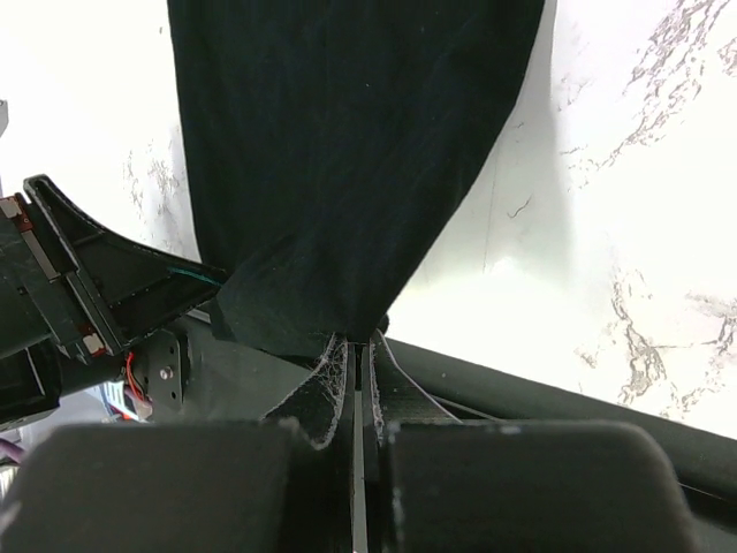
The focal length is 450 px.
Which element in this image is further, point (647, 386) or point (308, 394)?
point (647, 386)

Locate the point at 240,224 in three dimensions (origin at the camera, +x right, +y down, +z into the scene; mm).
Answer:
(-83, -35, 294)

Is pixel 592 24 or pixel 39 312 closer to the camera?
pixel 592 24

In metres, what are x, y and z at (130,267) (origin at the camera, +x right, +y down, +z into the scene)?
(-0.134, -0.006, 0.254)

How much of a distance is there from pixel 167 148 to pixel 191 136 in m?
0.045

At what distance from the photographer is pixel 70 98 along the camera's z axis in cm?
40.4

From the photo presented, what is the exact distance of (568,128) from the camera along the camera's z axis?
18.5 cm

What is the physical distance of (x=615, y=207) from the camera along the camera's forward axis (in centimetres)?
18.1

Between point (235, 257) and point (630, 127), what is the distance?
0.230 m

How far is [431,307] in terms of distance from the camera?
0.774 feet

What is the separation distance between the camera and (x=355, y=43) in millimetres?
221

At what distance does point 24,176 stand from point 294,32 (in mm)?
412

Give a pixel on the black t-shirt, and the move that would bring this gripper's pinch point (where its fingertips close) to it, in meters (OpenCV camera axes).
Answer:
(346, 173), offset (-0.009, -0.074, 0.082)

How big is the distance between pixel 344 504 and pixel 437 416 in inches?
1.03

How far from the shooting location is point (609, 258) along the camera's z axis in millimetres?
185

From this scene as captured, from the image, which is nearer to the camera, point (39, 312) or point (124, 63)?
point (39, 312)

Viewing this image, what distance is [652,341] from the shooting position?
0.596 ft

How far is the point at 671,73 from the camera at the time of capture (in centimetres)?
16.3
